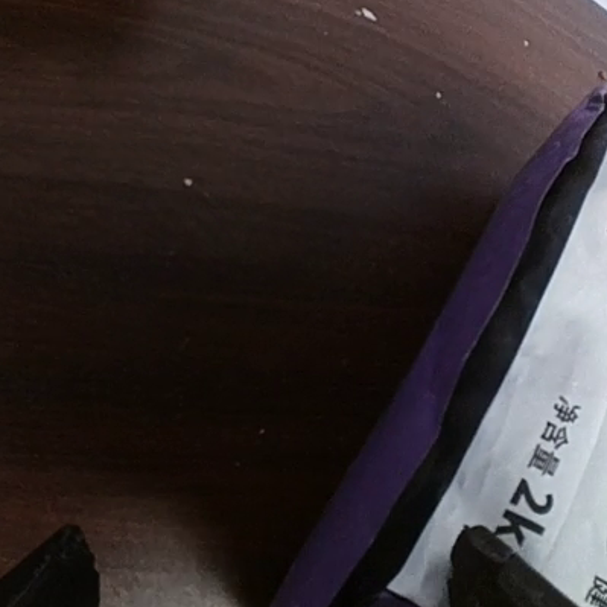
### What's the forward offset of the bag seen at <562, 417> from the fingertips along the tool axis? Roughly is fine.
Approximately 2 centimeters.

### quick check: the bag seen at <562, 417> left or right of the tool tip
Right for the bag seen at <562, 417>.

